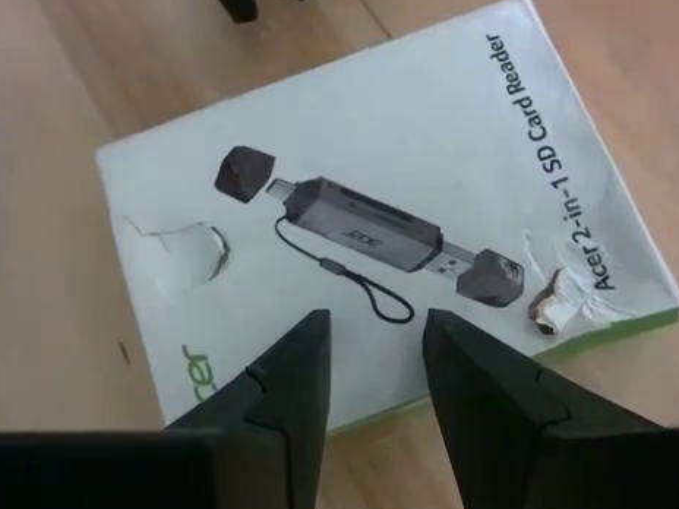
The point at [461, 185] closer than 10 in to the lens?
Yes
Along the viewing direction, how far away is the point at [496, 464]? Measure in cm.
7.3 cm
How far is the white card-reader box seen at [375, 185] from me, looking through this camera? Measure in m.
0.113 m
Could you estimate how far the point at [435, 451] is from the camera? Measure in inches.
4.9 in
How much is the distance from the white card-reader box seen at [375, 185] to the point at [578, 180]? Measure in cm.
4.6 cm
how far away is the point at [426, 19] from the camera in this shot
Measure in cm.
14.5 cm
